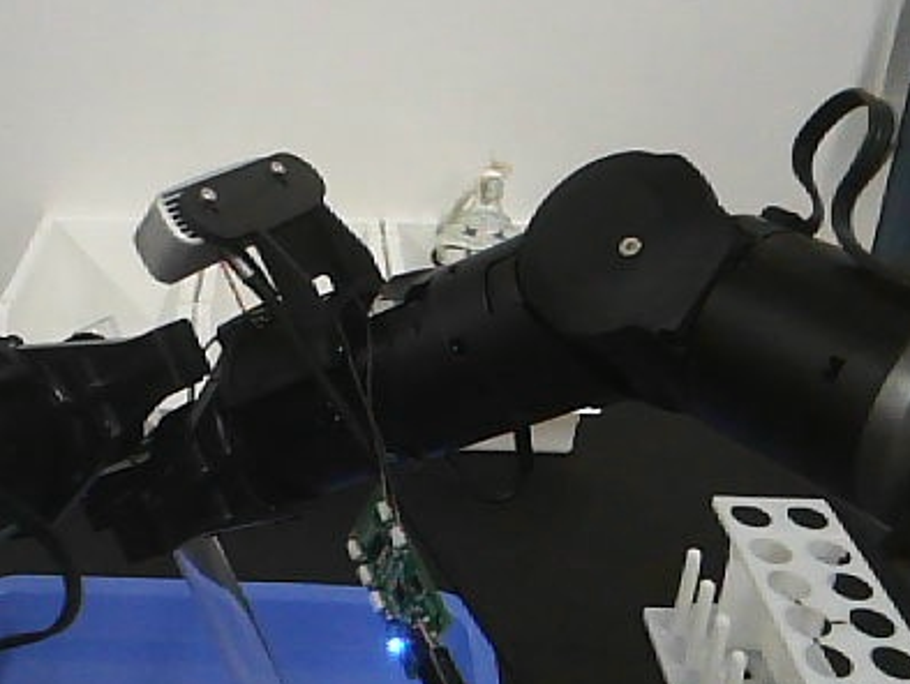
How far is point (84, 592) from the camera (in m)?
0.726
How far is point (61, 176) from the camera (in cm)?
103.7
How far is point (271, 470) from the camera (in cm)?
38.5
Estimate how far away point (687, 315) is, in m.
0.289
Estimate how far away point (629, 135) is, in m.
1.013
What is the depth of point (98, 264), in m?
1.063
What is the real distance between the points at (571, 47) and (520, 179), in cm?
12.4
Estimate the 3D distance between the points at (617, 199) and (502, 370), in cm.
5.9
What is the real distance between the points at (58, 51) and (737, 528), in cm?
66.0
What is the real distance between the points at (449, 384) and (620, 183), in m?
0.077
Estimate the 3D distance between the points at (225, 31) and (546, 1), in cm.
27.5
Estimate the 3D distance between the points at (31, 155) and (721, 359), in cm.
83.1
